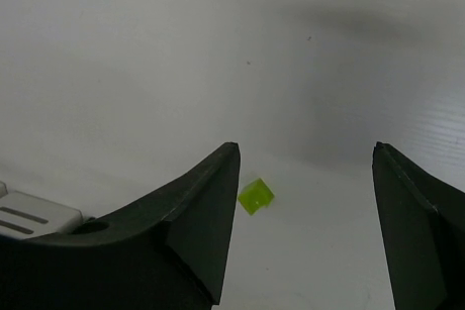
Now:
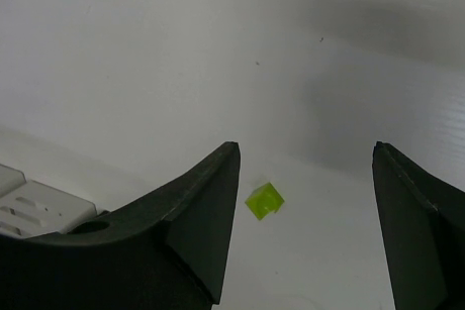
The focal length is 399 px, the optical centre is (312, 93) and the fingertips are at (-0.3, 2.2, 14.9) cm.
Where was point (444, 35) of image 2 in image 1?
[421, 33]
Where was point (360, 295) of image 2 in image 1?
[349, 286]
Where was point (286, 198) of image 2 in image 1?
[276, 193]
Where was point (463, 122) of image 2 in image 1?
[440, 112]
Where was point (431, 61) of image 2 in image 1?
[410, 58]
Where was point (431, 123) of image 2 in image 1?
[411, 114]
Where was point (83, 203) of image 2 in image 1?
[69, 211]
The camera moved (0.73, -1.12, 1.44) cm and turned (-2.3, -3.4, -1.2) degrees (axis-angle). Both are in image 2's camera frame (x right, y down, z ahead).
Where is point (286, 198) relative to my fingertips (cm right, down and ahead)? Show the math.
In image 1: (276, 193)
Lens distortion: small
With the camera's turn undone = (276, 193) rotated by (2.3, 3.4, 1.2) degrees = (298, 175)
Disparity in y = 175 - 198 = -23 px
Pixels from centre = 175 - 93 = 82 px
Depth = (focal length * move down - pixels from centre * move ahead) / disparity = (399 * (-1.12) - 82 * 1.44) / (-23) = (-446.88 - 118.08) / (-23) = -564.96 / (-23) = 24.6 cm
Right of the camera = (x - centre x) * depth / focal length = (286 - 312) * 24.6 / 399 = -1.6 cm
Down from the camera = (y - centre y) * depth / focal length = (198 - 93) * 24.6 / 399 = 6.5 cm
From the fingertips = (right, down, depth) - fingertips = (-1.6, 6.5, 24.6) - (-0.3, 2.2, 14.9) = (-1.3, 4.3, 9.7) cm
Would the fingertips close on that exact spot? no
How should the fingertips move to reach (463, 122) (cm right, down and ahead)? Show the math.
In image 1: (440, 112)
Lens distortion: small
With the camera's turn undone = (440, 112) rotated by (2.3, 3.4, 1.2) degrees = (466, 99)
Disparity in y = 99 - 122 = -23 px
Pixels from centre = 99 - 93 = 6 px
Depth = (focal length * move down - pixels from centre * move ahead) / disparity = (399 * (-1.12) - 6 * 1.44) / (-23) = (-446.88 - 8.64) / (-23) = -455.52 / (-23) = 19.8 cm
Right of the camera = (x - centre x) * depth / focal length = (463 - 312) * 19.8 / 399 = 7.5 cm
Down from the camera = (y - centre y) * depth / focal length = (122 - 93) * 19.8 / 399 = 1.4 cm
From the fingertips = (right, down, depth) - fingertips = (7.5, 1.4, 19.8) - (-0.3, 2.2, 14.9) = (7.8, -0.8, 4.9) cm
Would the fingertips close on that exact spot? no
